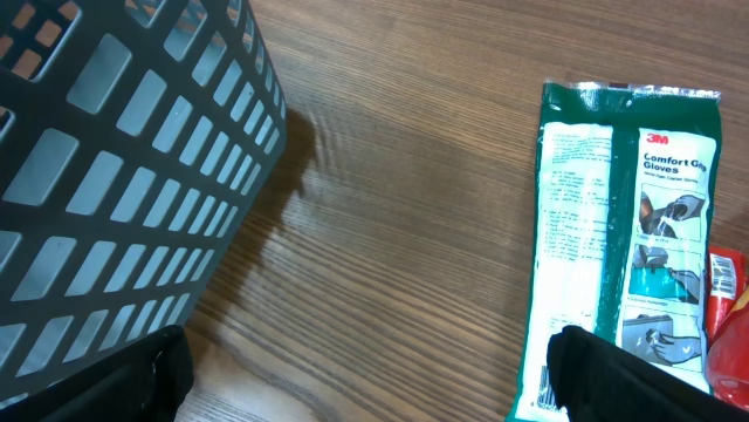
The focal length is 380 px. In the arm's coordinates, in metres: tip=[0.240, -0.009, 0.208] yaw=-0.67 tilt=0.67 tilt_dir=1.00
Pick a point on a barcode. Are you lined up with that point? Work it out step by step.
Barcode: pixel (723, 271)
Going straight down, the gripper lands at: (394, 310)
Offset right in the image ≈ 0.248 m
Offset up in the image ≈ 0.031 m
Image right, in the arm's axes = (cos(yaw), sin(yaw)) = (cos(-0.67), sin(-0.67)) = (0.784, -0.621)
Image up, in the arm's axes = (-sin(yaw), cos(yaw)) = (0.621, 0.784)
Move = offset right * image right + offset up * image up = 0.248 * (0.784, -0.621) + 0.031 * (0.621, 0.784) = (0.214, -0.130) m
Target = tip + move = (0.240, -0.009) + (0.214, -0.130) = (0.454, -0.139) m
Distance to move = sqrt(0.214^2 + (-0.130)^2) = 0.250 m
Lined up (within 0.02 m)? 0.250 >= 0.02, so no
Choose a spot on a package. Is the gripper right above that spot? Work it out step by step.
Package: pixel (627, 147)
Going straight down, the gripper lands at: (394, 310)
Offset right in the image ≈ 0.188 m
Offset up in the image ≈ 0.128 m
Image right, in the arm's axes = (cos(yaw), sin(yaw)) = (cos(-0.67), sin(-0.67)) = (0.784, -0.621)
Image up, in the arm's axes = (-sin(yaw), cos(yaw)) = (0.621, 0.784)
Move = offset right * image right + offset up * image up = 0.188 * (0.784, -0.621) + 0.128 * (0.621, 0.784) = (0.227, -0.016) m
Target = tip + move = (0.240, -0.009) + (0.227, -0.016) = (0.467, -0.025) m
Distance to move = sqrt(0.227^2 + (-0.016)^2) = 0.228 m
Lined up (within 0.02 m)? 0.228 >= 0.02, so no
